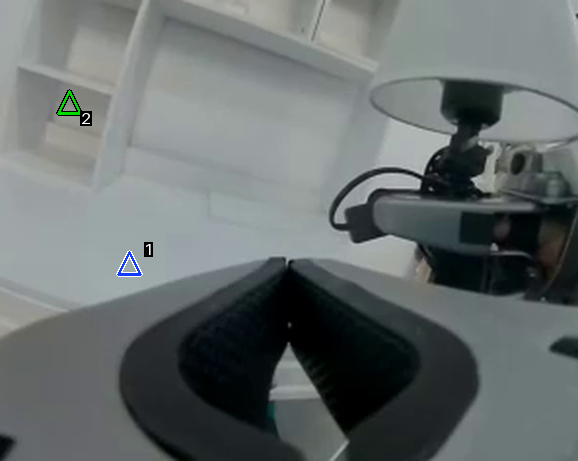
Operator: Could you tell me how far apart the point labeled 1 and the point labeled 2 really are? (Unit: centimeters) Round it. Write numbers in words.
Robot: Sixty-two centimetres
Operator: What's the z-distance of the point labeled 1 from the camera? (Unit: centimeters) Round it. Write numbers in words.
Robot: Fifty-two centimetres
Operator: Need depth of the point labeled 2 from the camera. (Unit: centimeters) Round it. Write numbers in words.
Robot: Seventy-three centimetres
